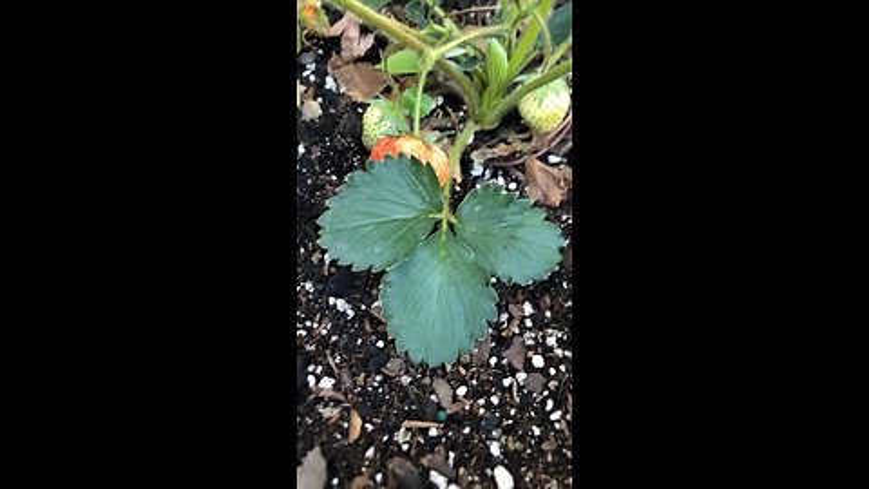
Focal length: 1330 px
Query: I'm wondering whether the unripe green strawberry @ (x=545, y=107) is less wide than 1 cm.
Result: No
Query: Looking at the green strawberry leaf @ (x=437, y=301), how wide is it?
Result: Roughly 3.8 cm
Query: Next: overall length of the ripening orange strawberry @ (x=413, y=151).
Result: Roughly 3.0 cm
